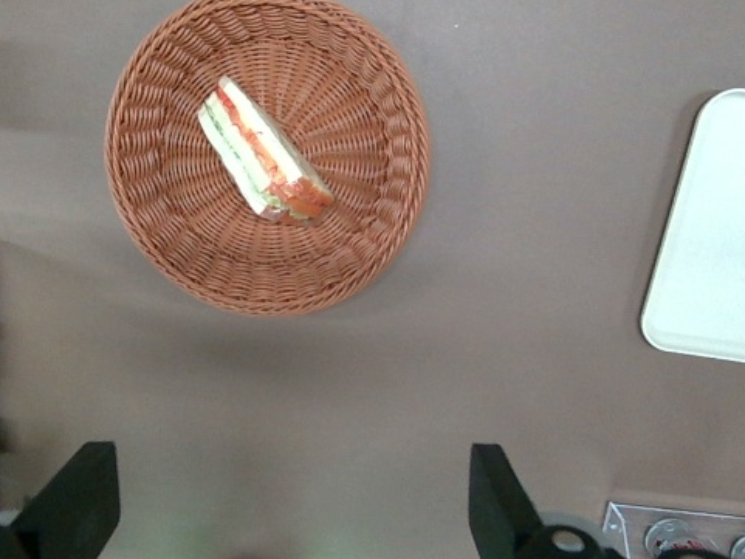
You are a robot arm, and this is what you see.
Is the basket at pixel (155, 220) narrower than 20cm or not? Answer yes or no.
no

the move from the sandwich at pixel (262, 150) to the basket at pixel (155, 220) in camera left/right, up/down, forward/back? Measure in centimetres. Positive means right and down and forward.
(-11.4, 5.0, 8.9)

